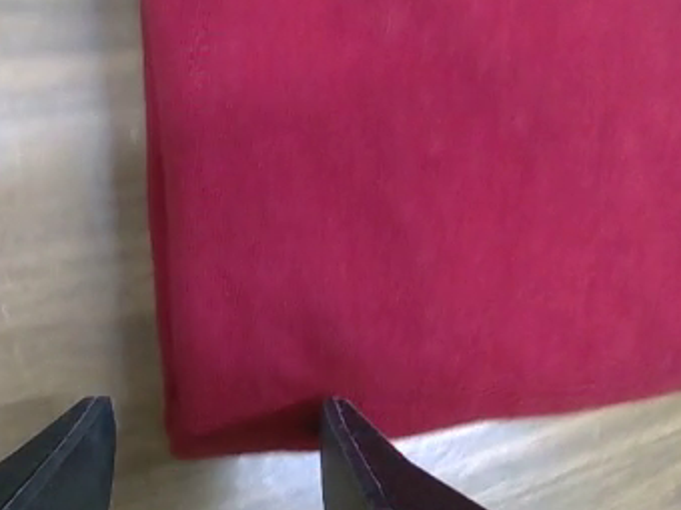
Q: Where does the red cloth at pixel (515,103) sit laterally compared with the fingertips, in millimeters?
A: right by 63 millimeters
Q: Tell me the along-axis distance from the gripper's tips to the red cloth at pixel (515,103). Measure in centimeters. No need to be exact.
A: 6 centimeters
